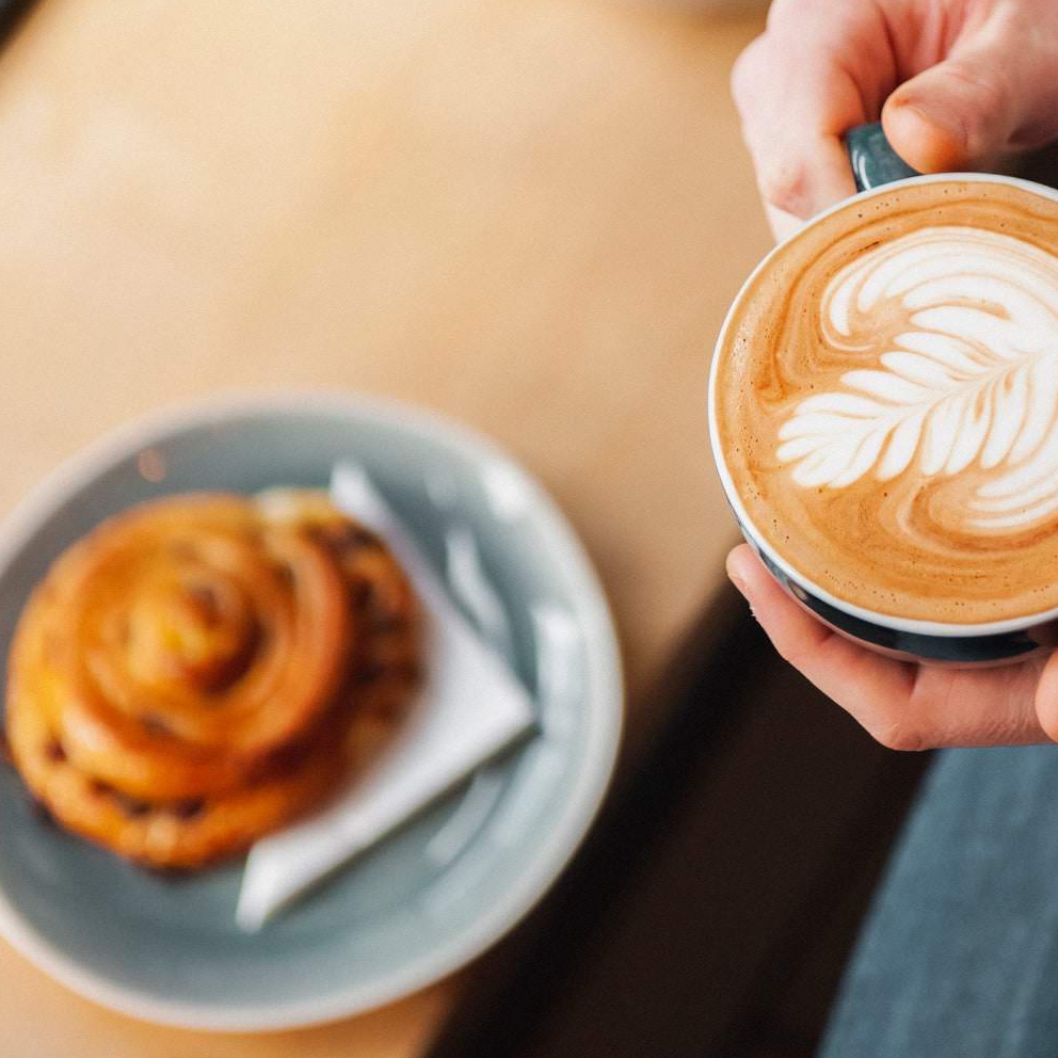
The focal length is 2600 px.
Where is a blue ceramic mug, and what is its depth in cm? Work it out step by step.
Position in the image: (976, 632)
Endpoints: (955, 174), (988, 662)
Size in pixels = sqrt((988 - 955)^2 + (662 - 174)^2) = 489 px
True size: about 9.7 cm
Depth = focal length * true size / size in pixels = 2600 * 9.7 / 489 = 51.6 cm
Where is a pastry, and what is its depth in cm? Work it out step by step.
Position in the image: (206, 671)
Endpoints: (22, 774), (398, 566)
Size in pixels = sqrt((398 - 22)^2 + (774 - 566)^2) = 430 px
True size: about 11.6 cm
Depth = focal length * true size / size in pixels = 2600 * 11.6 / 430 = 70.1 cm
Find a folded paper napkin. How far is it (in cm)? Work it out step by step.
Position in the image: (420, 741)
Endpoints: (258, 929), (450, 595)
Size in pixels = sqrt((450 - 258)^2 + (929 - 595)^2) = 385 px
True size: about 10.7 cm
Depth = focal length * true size / size in pixels = 2600 * 10.7 / 385 = 72.3 cm
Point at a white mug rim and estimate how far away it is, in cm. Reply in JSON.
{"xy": [1022, 619], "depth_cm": 50.9}
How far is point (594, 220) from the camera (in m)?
0.81
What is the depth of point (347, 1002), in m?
0.68
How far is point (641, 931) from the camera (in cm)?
99.5
